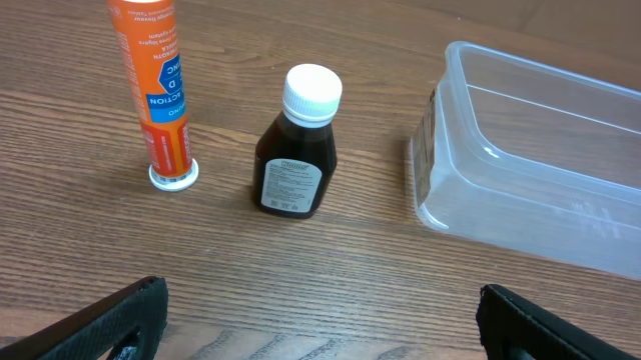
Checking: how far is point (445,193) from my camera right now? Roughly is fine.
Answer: 23 cm
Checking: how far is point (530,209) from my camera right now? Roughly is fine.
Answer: 22 cm
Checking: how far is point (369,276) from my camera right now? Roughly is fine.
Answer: 23 cm
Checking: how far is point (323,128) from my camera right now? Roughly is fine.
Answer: 18 cm
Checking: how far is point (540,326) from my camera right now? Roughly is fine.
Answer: 7 cm
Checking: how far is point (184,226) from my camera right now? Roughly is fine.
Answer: 22 cm
